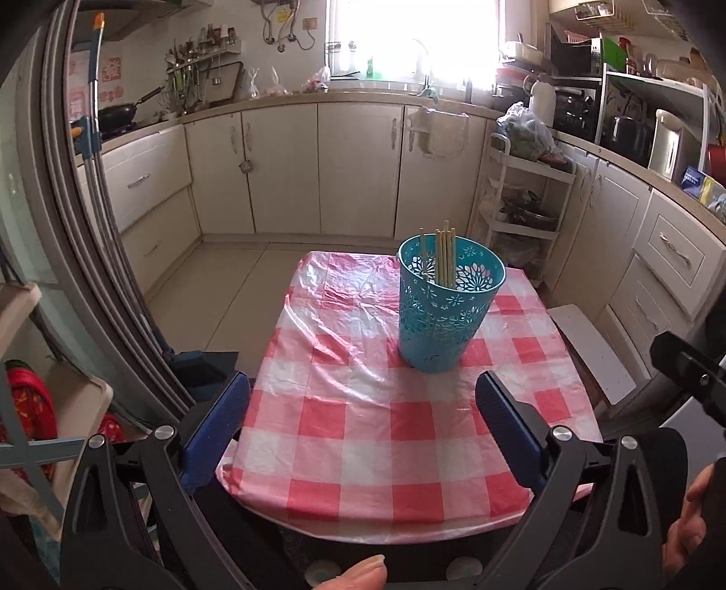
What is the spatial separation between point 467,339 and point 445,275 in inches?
3.54

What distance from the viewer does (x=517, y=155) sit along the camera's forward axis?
82.6cm

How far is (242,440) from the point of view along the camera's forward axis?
0.279 metres

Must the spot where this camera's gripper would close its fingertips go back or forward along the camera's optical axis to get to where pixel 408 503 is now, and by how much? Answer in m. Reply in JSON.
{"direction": "forward", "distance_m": 0.102}

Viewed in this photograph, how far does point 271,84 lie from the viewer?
1.117m

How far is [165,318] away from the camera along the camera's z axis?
101.1 cm

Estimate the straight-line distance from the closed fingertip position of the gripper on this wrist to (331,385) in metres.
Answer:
0.244

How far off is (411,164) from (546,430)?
123.9 centimetres

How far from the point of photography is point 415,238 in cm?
35.7

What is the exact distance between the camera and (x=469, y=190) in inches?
46.04

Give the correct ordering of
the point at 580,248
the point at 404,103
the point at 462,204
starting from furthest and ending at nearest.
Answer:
the point at 462,204 → the point at 404,103 → the point at 580,248

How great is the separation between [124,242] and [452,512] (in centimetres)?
129.6

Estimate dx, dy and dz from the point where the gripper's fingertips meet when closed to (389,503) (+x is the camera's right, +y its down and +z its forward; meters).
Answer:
(0.030, 0.185, 0.103)

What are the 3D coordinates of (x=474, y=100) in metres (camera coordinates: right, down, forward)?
(0.690, -1.177, 1.290)

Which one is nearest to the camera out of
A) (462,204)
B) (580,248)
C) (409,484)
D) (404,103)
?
(409,484)

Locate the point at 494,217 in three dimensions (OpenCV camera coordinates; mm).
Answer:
(537, -312, 1005)

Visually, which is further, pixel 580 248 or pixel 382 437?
pixel 580 248

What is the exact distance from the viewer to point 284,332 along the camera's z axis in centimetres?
42.0

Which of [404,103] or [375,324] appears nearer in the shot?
[375,324]

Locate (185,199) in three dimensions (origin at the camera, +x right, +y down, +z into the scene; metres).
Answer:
(-0.933, -0.510, 1.209)

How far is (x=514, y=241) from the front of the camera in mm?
1137

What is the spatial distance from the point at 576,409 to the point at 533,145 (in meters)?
0.920

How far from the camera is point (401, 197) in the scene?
1.234 meters

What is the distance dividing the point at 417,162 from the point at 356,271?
0.816 m

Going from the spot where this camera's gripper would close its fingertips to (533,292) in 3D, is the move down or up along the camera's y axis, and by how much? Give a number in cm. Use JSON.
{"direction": "up", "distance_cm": 4.0}

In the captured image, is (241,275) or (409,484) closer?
(409,484)

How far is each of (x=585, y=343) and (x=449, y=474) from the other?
0.661 metres
